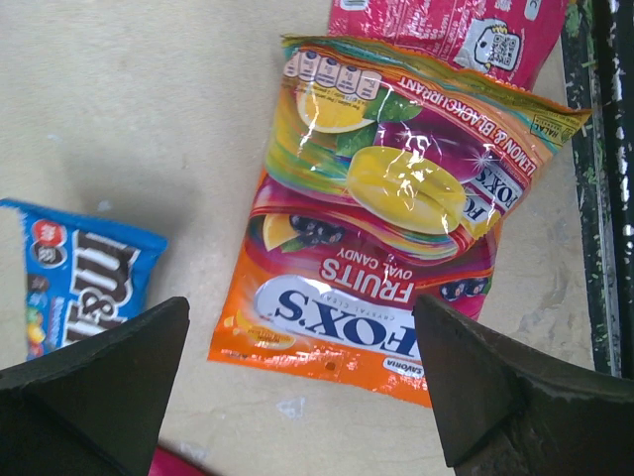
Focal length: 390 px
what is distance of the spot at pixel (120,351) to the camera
Looking through the camera, the spot at pixel (120,351) is about 10 centimetres away.

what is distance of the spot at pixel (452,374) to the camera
Looking through the camera, the spot at pixel (452,374) is about 11 centimetres away.

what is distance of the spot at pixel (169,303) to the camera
Looking through the camera, the spot at pixel (169,303) is about 13 centimetres away.

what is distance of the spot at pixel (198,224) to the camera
Looking through the camera, the spot at pixel (198,224) is about 19 centimetres away.

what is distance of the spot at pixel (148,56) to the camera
Looking through the camera, the spot at pixel (148,56) is about 17 centimetres away.

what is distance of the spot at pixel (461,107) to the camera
Looking through the camera, the spot at pixel (461,107) is about 15 centimetres away.

